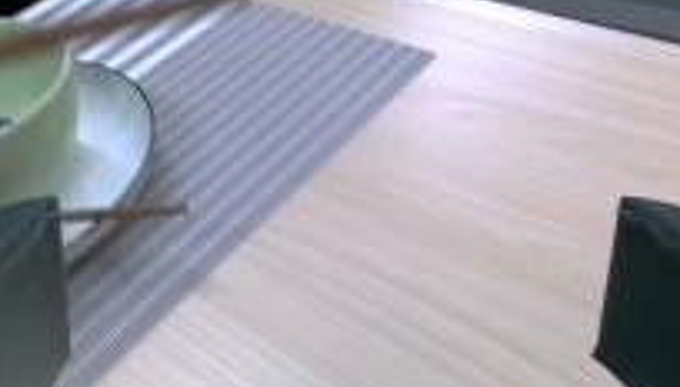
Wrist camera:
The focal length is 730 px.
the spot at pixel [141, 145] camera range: 364 millimetres
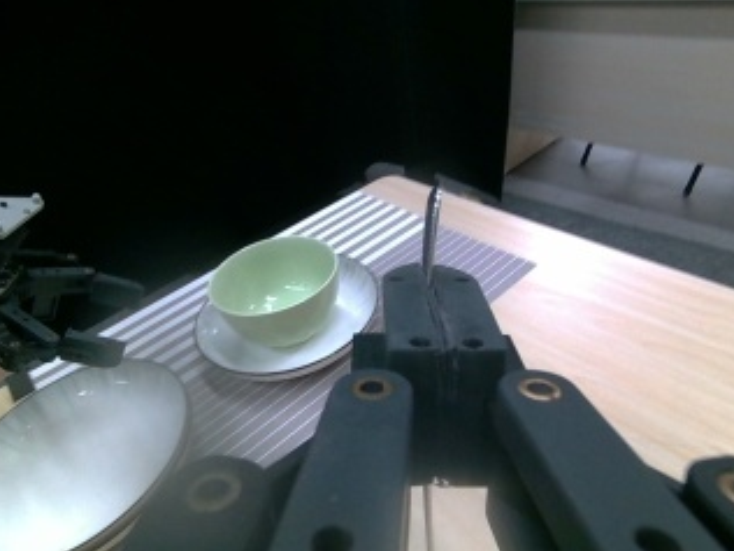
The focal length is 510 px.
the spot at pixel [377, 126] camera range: 1885 millimetres
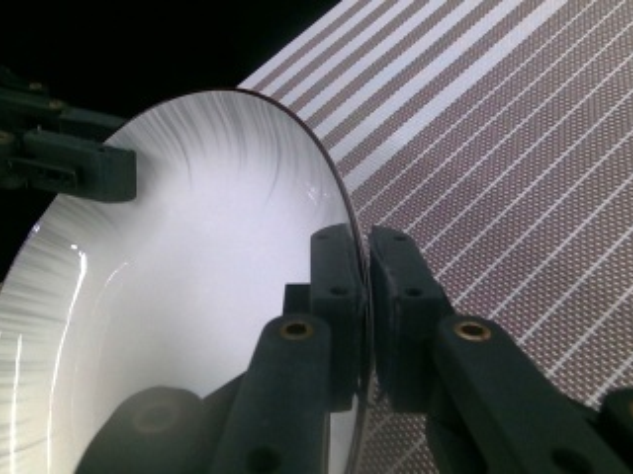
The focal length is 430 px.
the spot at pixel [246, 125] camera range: 165 millimetres
